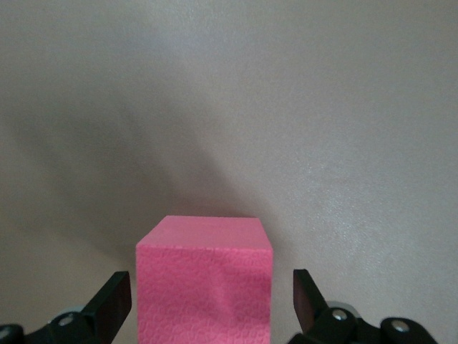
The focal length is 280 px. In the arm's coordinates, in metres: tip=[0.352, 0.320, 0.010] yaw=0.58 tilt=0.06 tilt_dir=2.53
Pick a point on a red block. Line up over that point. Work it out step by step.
Red block: at (205, 279)
Going straight down, the gripper lands at: (212, 274)
Gap right in the picture: about 0.000 m
Gap up in the picture: about 0.019 m
Picture right, in the arm's axes = (cos(yaw), sin(yaw)) = (cos(0.58), sin(0.58)) = (0.836, 0.548)
Picture up, in the arm's axes = (-sin(yaw), cos(yaw)) = (-0.548, 0.836)
Move = gap right * picture right + gap up * picture up = 0.000 * (0.836, 0.548) + 0.019 * (-0.548, 0.836) = (-0.010, 0.016) m
Goal = tip + move = (0.352, 0.320) + (-0.010, 0.016) = (0.342, 0.336) m
Length of the move = sqrt((-0.010)^2 + 0.016^2) = 0.019 m
Lined up already (within 0.02 m)? 0.019 < 0.02, so yes
